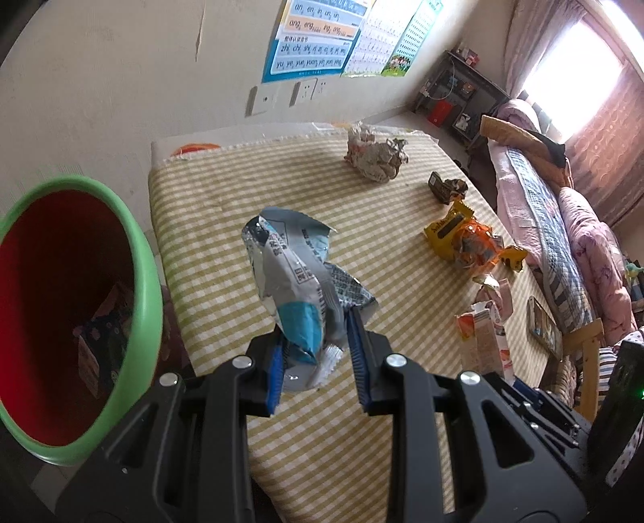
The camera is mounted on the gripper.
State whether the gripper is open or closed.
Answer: It is open.
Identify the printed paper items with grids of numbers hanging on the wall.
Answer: They are calendar pages.
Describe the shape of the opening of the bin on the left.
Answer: The bin's opening is round.
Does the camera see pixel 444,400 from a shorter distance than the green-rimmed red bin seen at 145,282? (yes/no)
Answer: yes
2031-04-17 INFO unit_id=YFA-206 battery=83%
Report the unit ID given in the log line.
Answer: The unit ID is YFA-206.
